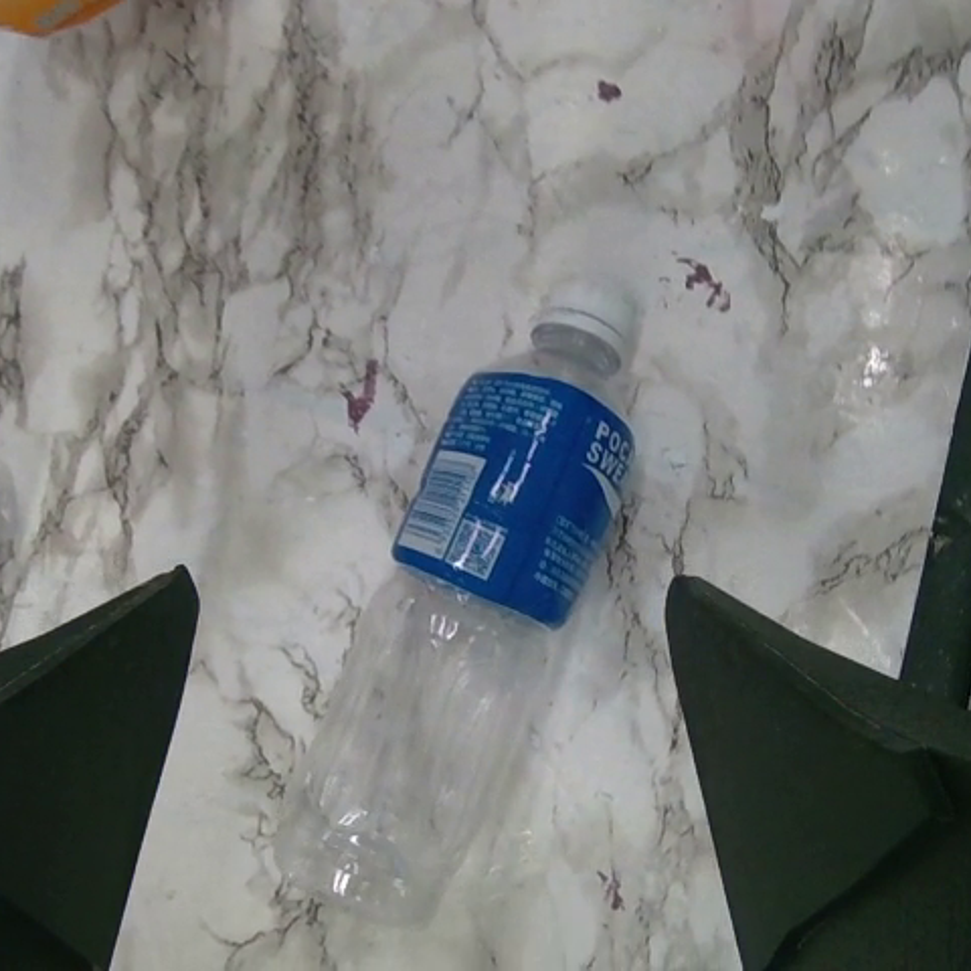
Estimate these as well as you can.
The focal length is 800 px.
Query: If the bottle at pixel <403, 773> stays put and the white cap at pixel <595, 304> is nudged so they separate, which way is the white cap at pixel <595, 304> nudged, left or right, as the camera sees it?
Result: right
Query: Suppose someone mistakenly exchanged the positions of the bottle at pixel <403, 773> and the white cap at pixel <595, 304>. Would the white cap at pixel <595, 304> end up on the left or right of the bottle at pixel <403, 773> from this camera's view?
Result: left
